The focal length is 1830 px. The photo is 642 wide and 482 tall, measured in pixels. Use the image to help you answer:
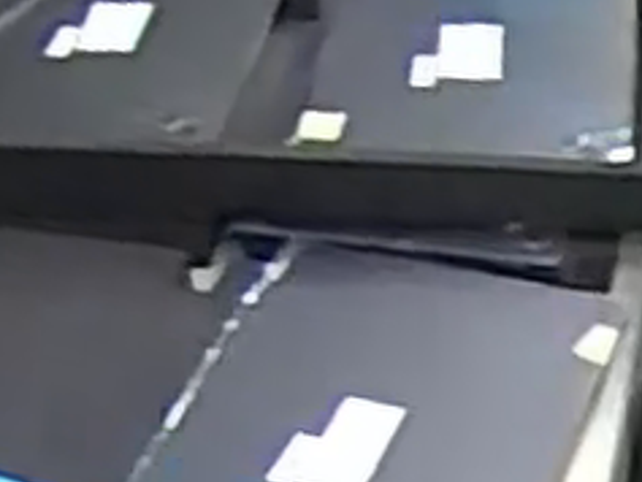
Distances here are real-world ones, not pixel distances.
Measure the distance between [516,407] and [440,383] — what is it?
3.7 centimetres

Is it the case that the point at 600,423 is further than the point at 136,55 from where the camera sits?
No

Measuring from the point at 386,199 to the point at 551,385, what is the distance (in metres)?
0.123

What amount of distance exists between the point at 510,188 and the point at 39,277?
0.757ft

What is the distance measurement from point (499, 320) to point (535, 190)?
0.065 meters

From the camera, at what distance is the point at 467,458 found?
0.811m

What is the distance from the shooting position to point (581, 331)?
806 millimetres

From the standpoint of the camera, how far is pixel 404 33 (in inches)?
37.53

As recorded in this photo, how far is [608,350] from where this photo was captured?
0.796 metres

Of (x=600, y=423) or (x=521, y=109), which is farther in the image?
(x=521, y=109)

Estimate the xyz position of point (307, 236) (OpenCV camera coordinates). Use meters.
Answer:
(-0.006, -0.002, 0.865)

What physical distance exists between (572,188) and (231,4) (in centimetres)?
24.2

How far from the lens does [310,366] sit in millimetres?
846

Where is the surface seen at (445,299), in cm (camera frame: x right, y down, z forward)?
(5.7, 2.7, 84.2)

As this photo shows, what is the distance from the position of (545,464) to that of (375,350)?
0.318ft

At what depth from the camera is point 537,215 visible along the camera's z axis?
0.850 meters

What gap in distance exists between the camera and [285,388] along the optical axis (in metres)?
0.848

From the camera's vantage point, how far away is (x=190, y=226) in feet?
2.891

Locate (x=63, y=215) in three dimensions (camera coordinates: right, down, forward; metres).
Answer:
(-0.122, -0.013, 0.892)

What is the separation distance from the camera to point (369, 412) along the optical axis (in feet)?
2.496
